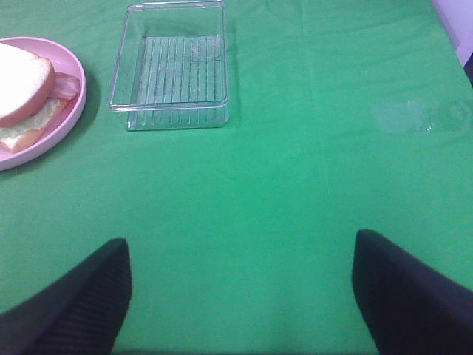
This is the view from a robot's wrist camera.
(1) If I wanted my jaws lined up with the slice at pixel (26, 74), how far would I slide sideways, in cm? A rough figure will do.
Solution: left by 23 centimetres
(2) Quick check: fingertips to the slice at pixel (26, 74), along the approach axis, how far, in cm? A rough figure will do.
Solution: 33 centimetres
